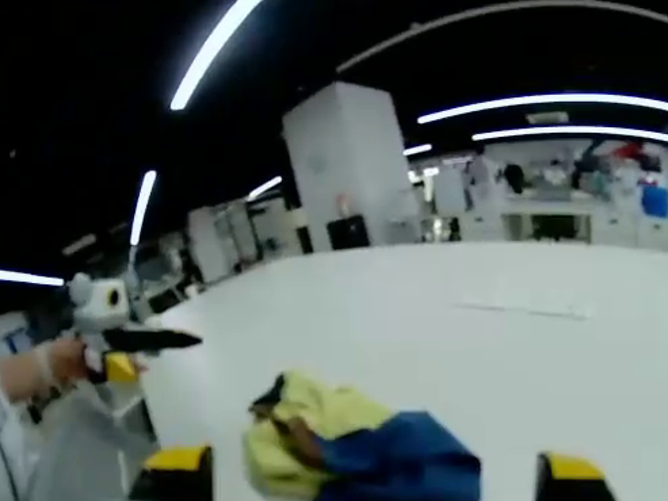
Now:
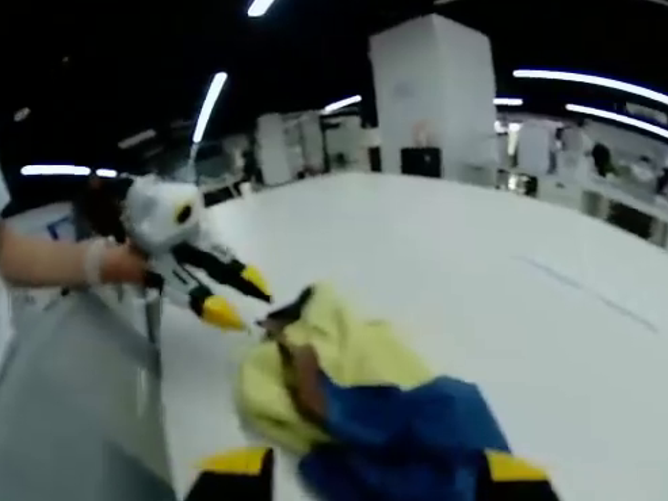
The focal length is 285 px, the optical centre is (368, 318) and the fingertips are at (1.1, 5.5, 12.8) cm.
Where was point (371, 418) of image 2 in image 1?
[356, 453]
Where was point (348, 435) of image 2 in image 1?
[343, 469]
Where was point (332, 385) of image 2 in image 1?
[322, 439]
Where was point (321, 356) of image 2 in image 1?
[308, 422]
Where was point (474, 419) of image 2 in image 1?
[430, 433]
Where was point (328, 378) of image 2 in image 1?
[318, 435]
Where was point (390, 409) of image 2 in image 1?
[368, 443]
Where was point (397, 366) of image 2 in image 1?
[365, 414]
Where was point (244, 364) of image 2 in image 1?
[249, 442]
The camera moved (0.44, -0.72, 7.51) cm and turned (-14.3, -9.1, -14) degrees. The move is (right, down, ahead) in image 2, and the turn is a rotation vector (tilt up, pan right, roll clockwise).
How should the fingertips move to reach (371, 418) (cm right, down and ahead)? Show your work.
Match in image 1: (356, 453)
Lens distortion: too large to triangulate
Depth by eye ~ 17.1 cm
Right of the camera ~ 0.2 cm
Down from the camera ~ 6.2 cm
Offset = (right, down, depth) - fingertips = (0.2, 6.2, 17.1) - (1.1, 5.5, 12.8) = (-0.9, 0.7, 4.3) cm
If I closed now, would that point be between the fingertips? no
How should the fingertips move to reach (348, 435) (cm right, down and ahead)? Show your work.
Match in image 1: (343, 469)
Lens distortion: too large to triangulate
Depth by eye ~ 16.1 cm
Right of the camera ~ -1.2 cm
Down from the camera ~ 7.0 cm
Offset = (right, down, depth) - fingertips = (-1.2, 7.0, 16.1) - (1.1, 5.5, 12.8) = (-2.3, 1.5, 3.3) cm
If I closed now, would that point be between the fingertips? no
